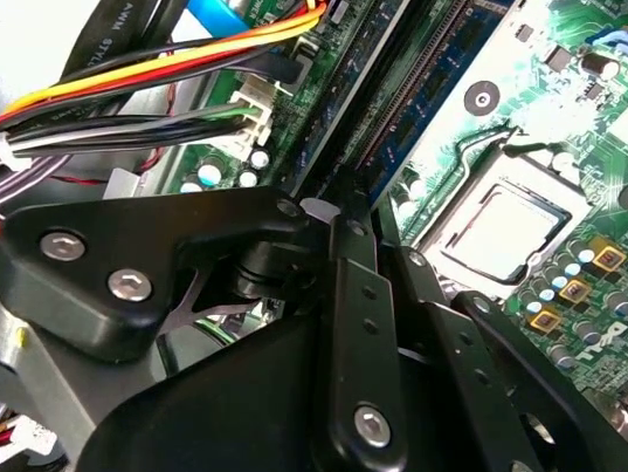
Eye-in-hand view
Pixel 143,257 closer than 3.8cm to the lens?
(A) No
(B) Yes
(A) No

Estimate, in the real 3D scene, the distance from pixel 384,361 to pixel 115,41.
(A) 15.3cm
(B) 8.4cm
(B) 8.4cm

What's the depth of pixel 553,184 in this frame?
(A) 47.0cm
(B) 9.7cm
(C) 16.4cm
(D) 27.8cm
(C) 16.4cm

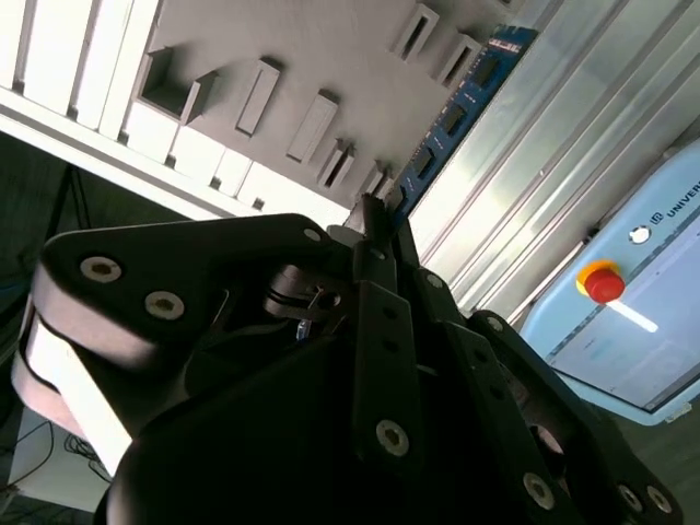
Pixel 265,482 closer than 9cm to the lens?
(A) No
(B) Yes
(B) Yes

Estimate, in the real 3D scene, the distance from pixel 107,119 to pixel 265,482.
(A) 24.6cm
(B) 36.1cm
(B) 36.1cm

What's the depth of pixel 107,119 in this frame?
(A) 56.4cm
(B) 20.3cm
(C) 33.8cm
(C) 33.8cm

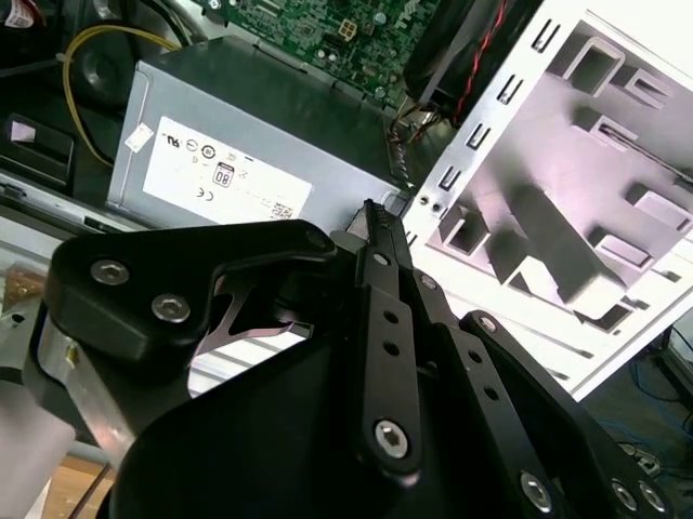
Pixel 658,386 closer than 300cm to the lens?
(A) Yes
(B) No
(A) Yes

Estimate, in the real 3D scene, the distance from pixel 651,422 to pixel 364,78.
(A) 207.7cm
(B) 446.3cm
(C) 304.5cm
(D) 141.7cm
(A) 207.7cm

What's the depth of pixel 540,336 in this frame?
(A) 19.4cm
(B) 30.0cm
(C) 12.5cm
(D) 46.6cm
(D) 46.6cm

